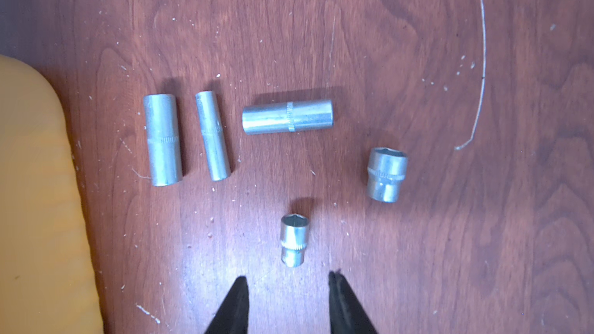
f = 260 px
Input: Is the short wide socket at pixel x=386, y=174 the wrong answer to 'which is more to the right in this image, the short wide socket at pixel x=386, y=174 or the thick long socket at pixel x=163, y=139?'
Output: no
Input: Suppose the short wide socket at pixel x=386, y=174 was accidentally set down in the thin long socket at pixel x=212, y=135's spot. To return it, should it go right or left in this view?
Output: right
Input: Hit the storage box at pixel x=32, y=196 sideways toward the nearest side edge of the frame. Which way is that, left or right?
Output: left
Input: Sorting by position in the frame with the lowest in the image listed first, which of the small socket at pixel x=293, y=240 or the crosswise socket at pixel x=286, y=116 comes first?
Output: the small socket
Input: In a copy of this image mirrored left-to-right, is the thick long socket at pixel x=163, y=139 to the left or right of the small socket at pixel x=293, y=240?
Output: right
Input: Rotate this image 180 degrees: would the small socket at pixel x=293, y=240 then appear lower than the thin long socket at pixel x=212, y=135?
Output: no
